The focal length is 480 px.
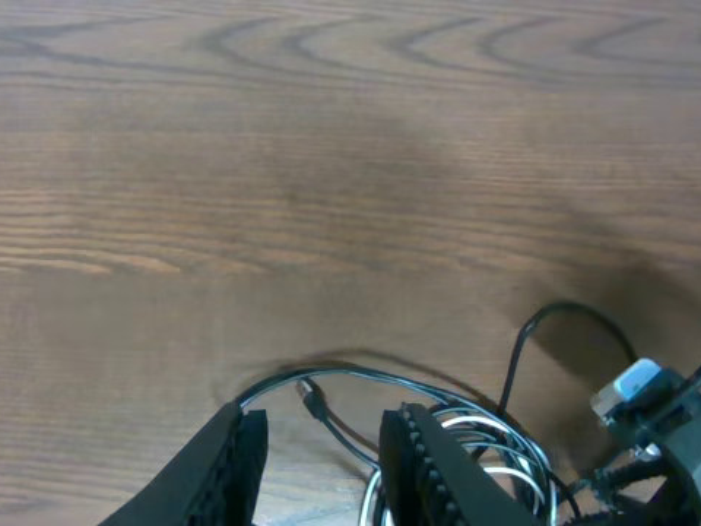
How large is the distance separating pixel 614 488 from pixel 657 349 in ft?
0.45

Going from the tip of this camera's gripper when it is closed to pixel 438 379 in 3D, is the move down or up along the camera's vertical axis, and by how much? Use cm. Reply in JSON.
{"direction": "down", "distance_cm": 6.1}

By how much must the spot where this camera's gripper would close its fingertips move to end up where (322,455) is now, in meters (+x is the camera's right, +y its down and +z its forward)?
(-0.016, 0.115, 0.270)

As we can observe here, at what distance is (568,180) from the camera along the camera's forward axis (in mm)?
459

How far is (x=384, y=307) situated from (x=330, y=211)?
3.97 inches

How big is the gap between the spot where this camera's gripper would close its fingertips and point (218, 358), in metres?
0.31

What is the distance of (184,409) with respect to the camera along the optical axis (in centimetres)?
36.9

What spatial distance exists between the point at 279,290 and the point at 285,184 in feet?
0.33

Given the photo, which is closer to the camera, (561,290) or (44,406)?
(44,406)

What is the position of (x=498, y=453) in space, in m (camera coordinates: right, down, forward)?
(0.113, 0.147, 0.370)

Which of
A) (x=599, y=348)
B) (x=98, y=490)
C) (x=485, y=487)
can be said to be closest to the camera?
(x=485, y=487)

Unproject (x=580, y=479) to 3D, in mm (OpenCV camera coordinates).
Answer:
(175, 166, 370)

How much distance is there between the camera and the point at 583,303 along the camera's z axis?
419mm

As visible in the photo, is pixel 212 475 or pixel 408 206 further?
pixel 408 206

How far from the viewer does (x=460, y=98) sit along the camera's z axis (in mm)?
483

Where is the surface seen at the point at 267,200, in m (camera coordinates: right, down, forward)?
(-0.076, -0.057, 0.433)

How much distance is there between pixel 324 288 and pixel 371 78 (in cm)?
22.8

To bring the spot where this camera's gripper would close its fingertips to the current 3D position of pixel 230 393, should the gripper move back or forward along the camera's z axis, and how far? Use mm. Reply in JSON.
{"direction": "forward", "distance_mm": 280}

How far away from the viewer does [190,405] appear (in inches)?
14.58

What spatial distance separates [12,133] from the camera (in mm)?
441

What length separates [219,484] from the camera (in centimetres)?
7.3

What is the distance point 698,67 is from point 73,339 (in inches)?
26.16

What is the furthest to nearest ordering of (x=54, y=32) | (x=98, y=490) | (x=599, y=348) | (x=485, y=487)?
(x=54, y=32) > (x=599, y=348) > (x=98, y=490) > (x=485, y=487)

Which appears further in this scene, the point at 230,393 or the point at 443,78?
the point at 443,78

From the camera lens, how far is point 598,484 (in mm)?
346

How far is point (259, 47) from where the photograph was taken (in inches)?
19.31

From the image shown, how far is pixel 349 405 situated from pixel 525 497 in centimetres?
14.7
